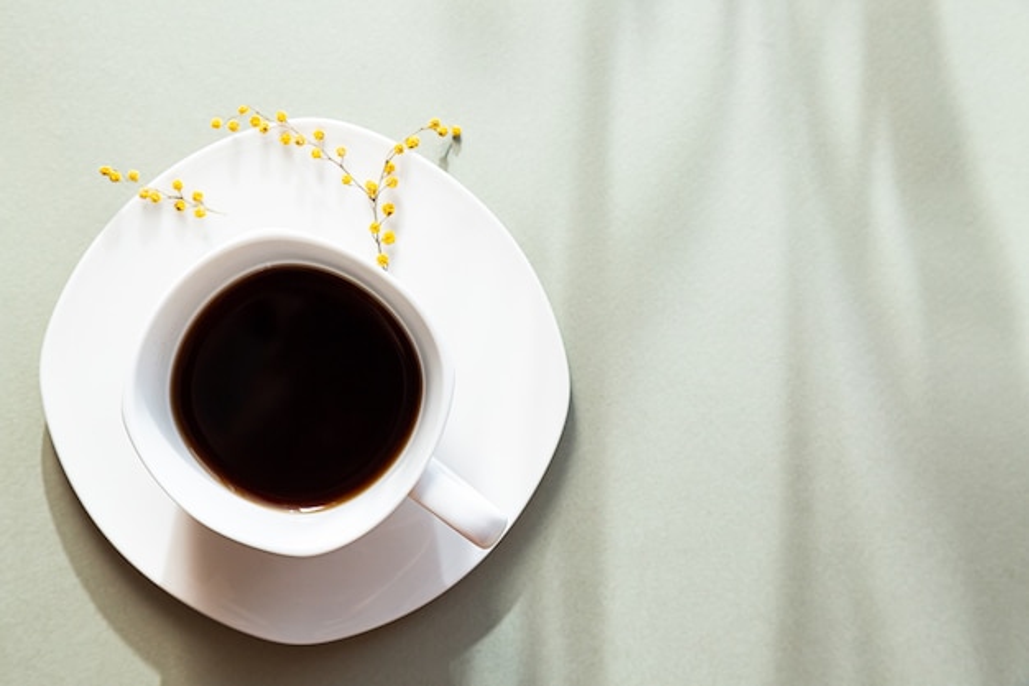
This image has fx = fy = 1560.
depth to the white coffee cup: 42.9 cm.
point 893,143 observed depth: 51.1 cm.
the white coffee cup @ 276,519 ↔ the mimosa sprig @ 339,158 distance: 10.4 cm.
measured depth of the black coffee: 44.6 cm.
the white saucer distance to camera: 45.1 cm.
